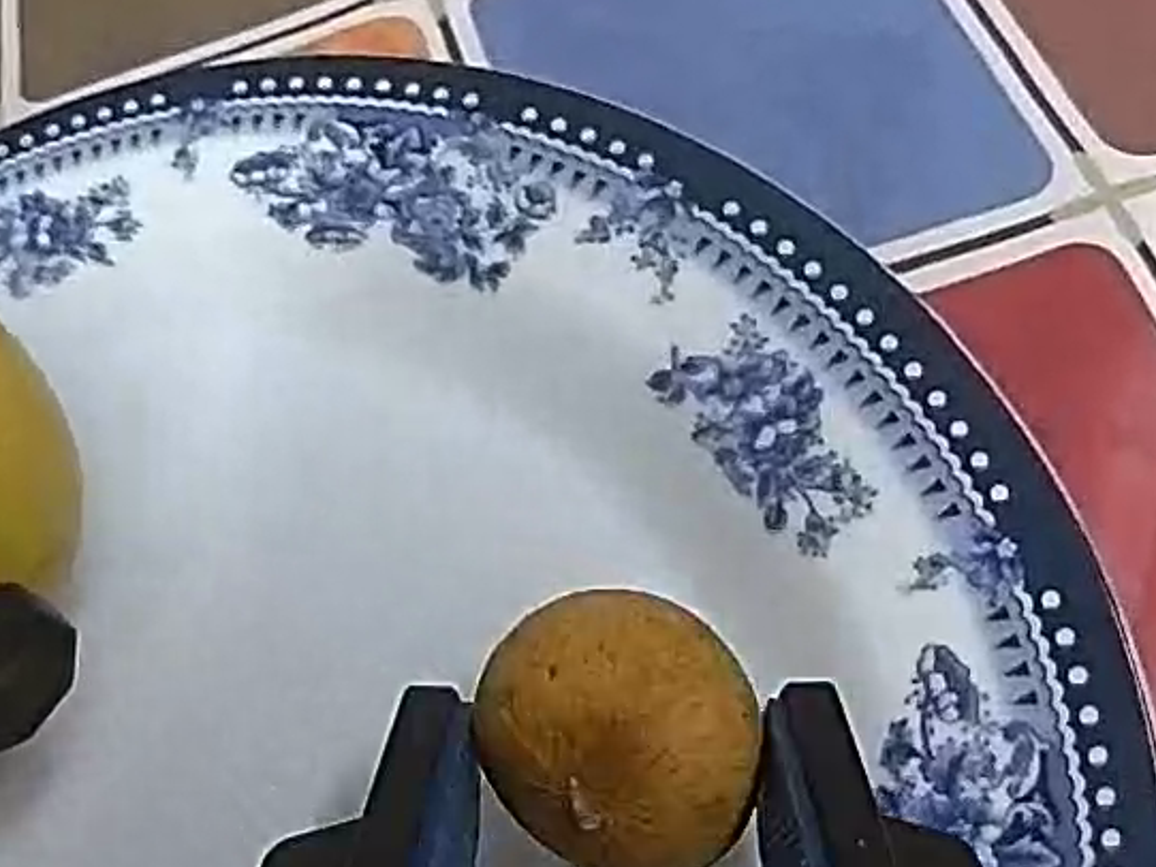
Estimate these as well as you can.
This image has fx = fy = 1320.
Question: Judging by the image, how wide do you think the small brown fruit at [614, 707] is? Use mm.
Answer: About 26 millimeters.

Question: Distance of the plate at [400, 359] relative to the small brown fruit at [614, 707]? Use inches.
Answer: Close to 2.6 inches.

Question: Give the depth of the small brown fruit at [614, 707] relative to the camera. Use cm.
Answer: About 11.0 centimeters from the camera.

